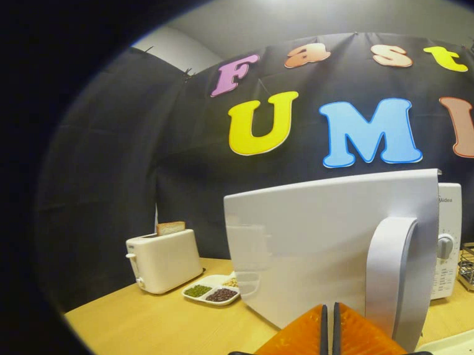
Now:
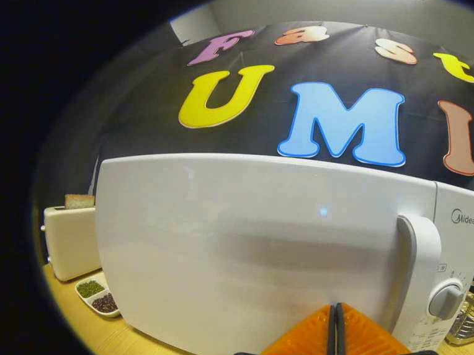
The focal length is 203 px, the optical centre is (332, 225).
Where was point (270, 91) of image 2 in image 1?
[303, 115]
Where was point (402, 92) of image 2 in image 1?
[407, 96]
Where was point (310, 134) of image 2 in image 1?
[345, 147]
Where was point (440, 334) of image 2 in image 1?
[450, 273]
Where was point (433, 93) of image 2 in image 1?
[434, 91]
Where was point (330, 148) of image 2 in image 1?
[363, 156]
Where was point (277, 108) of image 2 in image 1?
[313, 129]
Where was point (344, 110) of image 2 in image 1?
[366, 123]
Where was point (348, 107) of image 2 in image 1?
[368, 120]
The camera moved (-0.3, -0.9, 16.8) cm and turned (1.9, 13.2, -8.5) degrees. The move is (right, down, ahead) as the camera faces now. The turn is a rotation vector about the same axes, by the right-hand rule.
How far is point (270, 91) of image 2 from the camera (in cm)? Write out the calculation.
Match in image 1: (303, 115)
Lens distortion: too large to triangulate
Depth ≈ 45.7 cm
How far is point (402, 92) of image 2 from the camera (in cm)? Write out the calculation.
Match in image 1: (407, 96)
Lens distortion: too large to triangulate
Depth ≈ 48.8 cm
